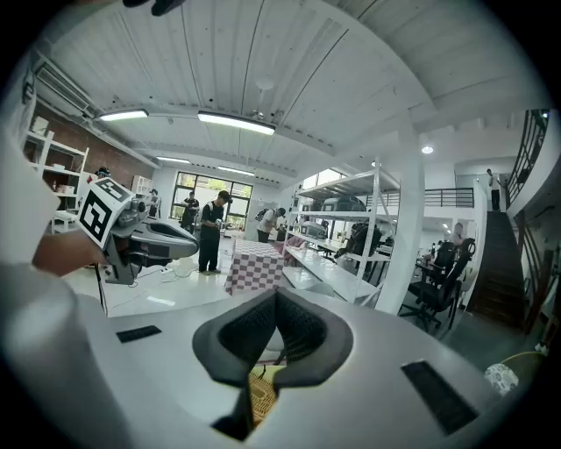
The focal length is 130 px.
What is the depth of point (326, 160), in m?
2.782
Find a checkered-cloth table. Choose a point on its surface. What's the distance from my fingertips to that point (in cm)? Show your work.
Where the fingertips would meet: at (271, 284), depth ~ 10.7 cm
Checkered-cloth table: at (255, 262), depth ~ 152.6 cm
Ahead = object depth - fingertip depth = 152.6 - 10.7 = 141.9 cm
Right of the fingertips ~ -28.5 cm
Down from the fingertips ~ 43.0 cm
Total distance = sqrt(ahead**2 + right**2 + down**2) = sqrt(141.9**2 + (-28.5)**2 + 43.0**2) = 151.0 cm
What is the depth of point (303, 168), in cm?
374.4
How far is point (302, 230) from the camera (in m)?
2.357
